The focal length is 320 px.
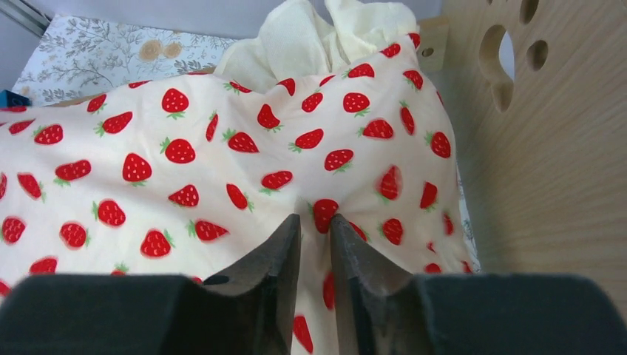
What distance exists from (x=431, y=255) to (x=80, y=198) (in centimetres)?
18.9

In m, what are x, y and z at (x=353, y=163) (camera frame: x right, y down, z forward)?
(0.019, -0.009, 0.161)

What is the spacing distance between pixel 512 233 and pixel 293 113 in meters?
0.143

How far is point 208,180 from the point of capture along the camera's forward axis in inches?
6.70

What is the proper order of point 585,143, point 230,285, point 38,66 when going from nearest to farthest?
point 230,285
point 585,143
point 38,66

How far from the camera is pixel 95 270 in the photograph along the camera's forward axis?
0.163 m

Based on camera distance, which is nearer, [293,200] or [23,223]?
[293,200]

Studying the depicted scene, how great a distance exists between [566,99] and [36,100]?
0.675 metres

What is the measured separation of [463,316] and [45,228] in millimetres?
216

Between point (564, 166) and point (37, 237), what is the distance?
0.258 meters

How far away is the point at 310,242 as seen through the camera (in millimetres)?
146

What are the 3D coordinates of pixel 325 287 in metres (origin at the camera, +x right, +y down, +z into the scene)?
(0.004, 0.047, 0.141)

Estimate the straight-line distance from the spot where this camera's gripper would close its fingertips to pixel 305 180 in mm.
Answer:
23

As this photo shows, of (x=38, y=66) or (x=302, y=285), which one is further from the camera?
(x=38, y=66)

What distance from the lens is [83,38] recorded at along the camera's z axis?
1.720 feet

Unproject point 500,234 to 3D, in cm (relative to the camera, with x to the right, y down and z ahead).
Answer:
(11.0, 3.2, 19.1)

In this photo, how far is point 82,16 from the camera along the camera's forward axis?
0.535 metres

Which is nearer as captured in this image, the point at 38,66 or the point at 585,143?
the point at 585,143

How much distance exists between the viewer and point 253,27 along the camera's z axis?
412 millimetres

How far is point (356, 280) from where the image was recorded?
0.074m

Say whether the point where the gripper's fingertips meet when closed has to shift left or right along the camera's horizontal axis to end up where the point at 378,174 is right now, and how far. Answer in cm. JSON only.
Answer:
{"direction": "right", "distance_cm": 3.2}

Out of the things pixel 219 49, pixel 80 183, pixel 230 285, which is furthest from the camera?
pixel 219 49

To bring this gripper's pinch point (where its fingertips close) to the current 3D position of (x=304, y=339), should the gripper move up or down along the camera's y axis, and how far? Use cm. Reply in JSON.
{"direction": "down", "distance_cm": 4.8}

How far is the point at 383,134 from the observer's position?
0.168 m

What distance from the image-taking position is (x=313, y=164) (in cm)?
16.5

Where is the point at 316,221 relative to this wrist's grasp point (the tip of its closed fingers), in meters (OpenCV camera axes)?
(0.001, 0.001, 0.002)

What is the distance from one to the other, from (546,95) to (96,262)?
22.6cm
